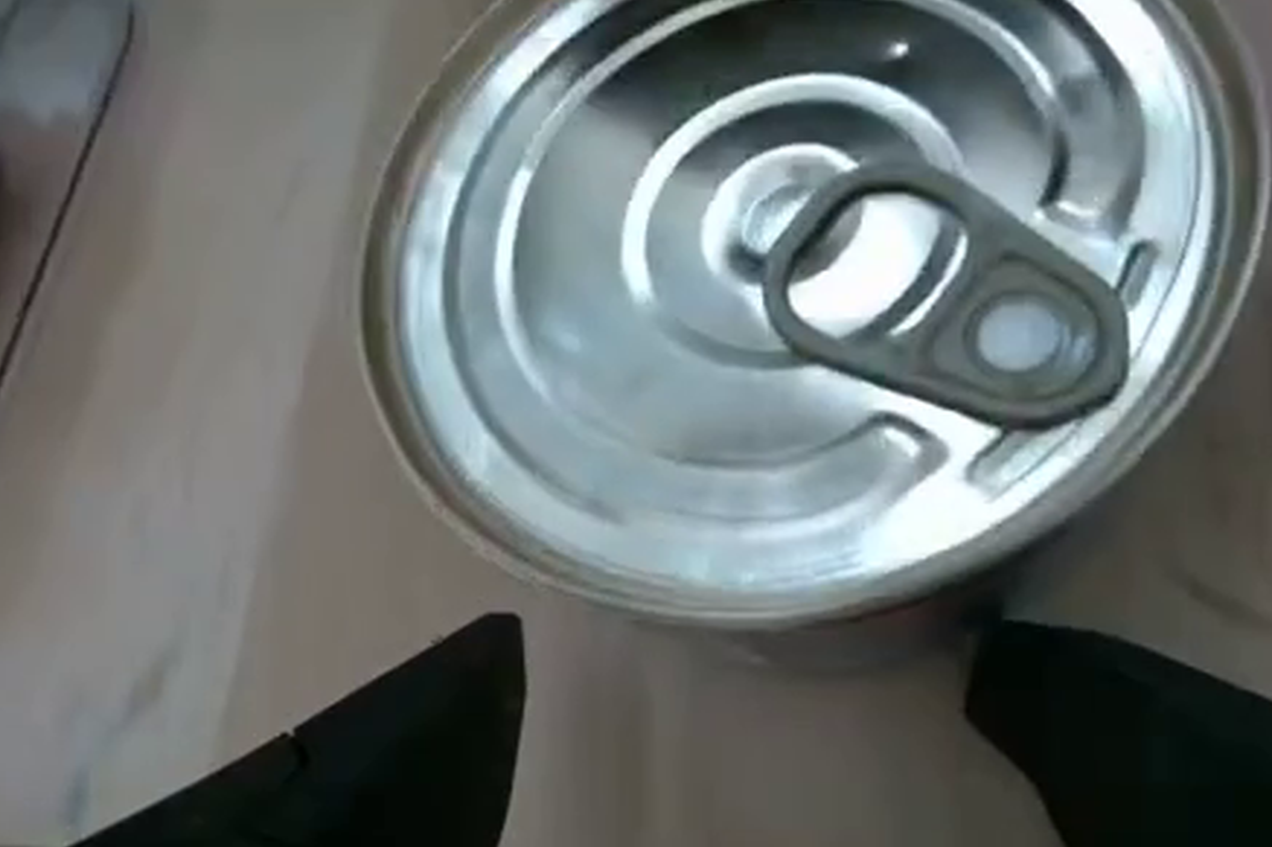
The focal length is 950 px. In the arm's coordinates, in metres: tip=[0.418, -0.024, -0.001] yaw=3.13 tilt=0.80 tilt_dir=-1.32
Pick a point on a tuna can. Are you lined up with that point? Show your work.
Tuna can: pixel (822, 211)
Where the gripper would land if lowered straight down: (769, 644)
Error right in the picture: about 0.012 m
Error up in the picture: about 0.039 m
Picture right, in the arm's axes = (cos(yaw), sin(yaw)) = (cos(3.13), sin(3.13)) = (-1.000, 0.012)
Picture up, in the arm's axes = (-sin(yaw), cos(yaw)) = (-0.012, -1.000)
Move = error right * picture right + error up * picture up = 0.012 * (-1.000, 0.012) + 0.039 * (-0.012, -1.000) = (-0.012, -0.039) m
Target = tip + move = (0.418, -0.024) + (-0.012, -0.039) = (0.406, -0.063) m
Length of the move = sqrt((-0.012)^2 + (-0.039)^2) = 0.041 m
Lined up (within 0.02 m)? 0.041 >= 0.02, so no
